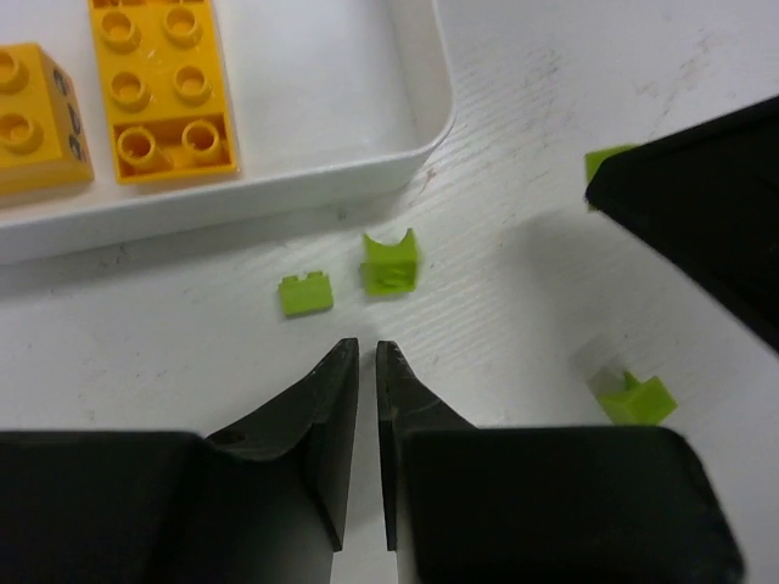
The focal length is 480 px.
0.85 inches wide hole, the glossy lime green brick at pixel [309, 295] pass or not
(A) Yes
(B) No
(A)
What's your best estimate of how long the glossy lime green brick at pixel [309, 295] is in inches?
0.6 inches
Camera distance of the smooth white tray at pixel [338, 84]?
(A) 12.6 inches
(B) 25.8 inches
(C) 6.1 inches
(C)
